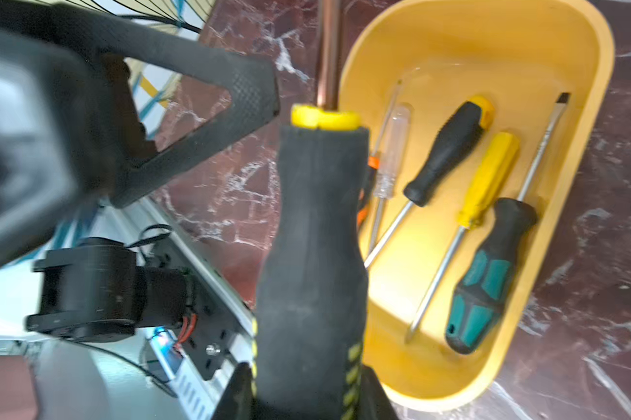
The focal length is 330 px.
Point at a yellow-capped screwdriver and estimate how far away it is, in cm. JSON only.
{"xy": [492, 172], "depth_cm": 23.0}
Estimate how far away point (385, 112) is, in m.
0.302
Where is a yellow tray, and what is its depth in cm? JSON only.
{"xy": [518, 46], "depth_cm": 23.3}
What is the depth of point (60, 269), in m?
0.294
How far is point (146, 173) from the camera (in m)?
0.117
